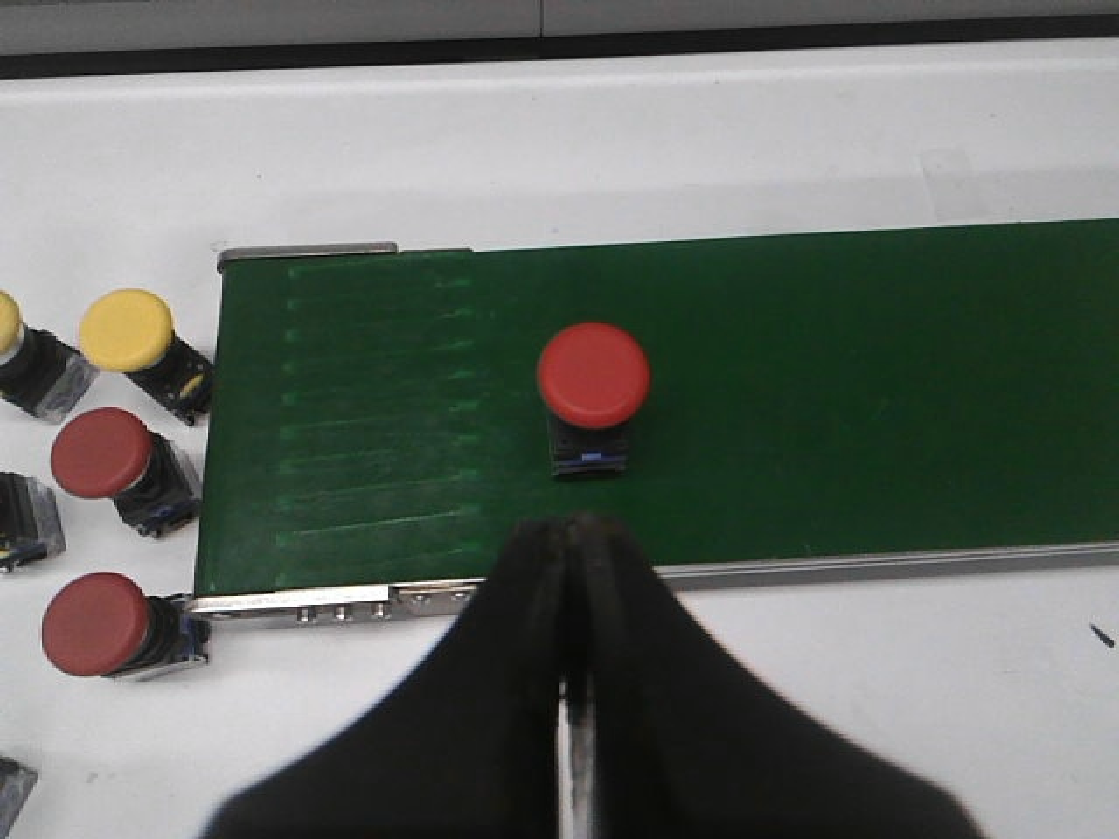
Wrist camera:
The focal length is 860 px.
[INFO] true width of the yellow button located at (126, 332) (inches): 1.4
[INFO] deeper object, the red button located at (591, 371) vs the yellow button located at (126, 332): yellow button
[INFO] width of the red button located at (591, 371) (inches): 1.5
